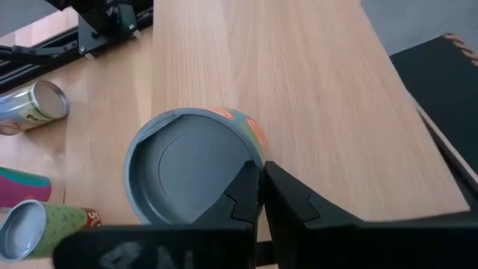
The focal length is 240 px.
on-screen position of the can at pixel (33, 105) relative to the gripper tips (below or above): Above.
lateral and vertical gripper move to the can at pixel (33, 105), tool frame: Left 33.5 centimeters, down 3.8 centimeters.
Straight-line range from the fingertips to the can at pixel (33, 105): 43.7 centimeters.
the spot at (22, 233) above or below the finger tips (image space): Below.
